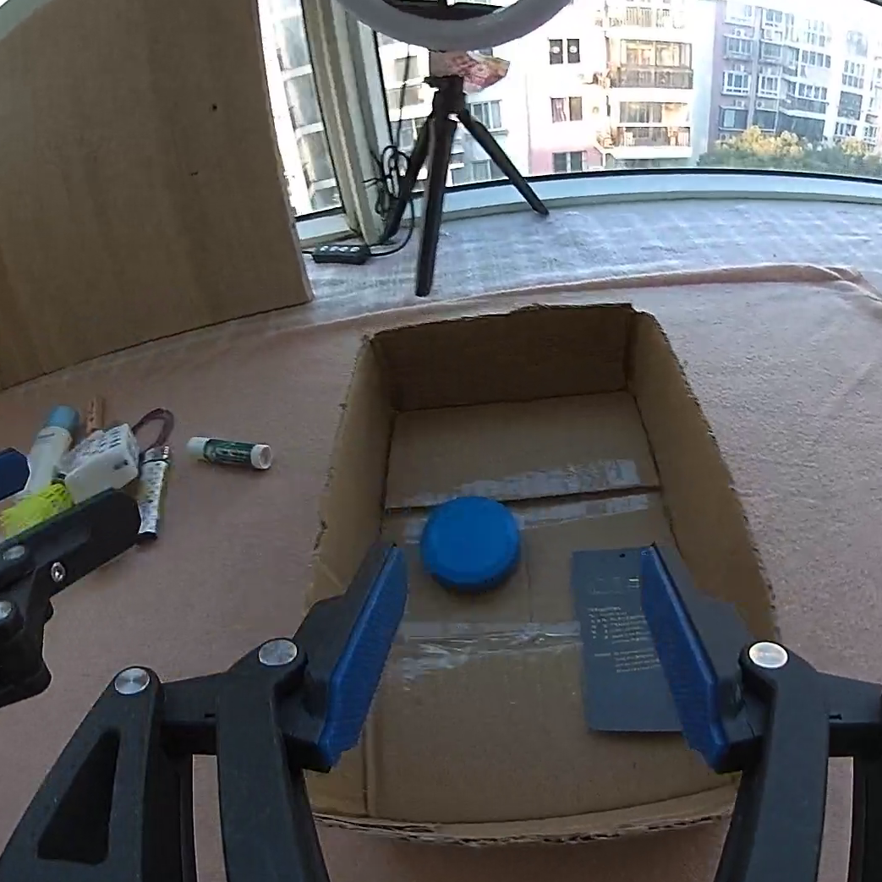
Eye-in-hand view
### Which way across the photo must the cardboard box at (697, 413) be dragged so that it reaches the blue disc? Select right or left.
A. left
B. right
A. left

### Based on the photo, is the blue disc too wide to grip with fingers that open to 20mm?
A. Yes
B. No
A. Yes

### The blue disc is where the black card has to end up. Which way does it move, left or right?
A. left
B. right
A. left

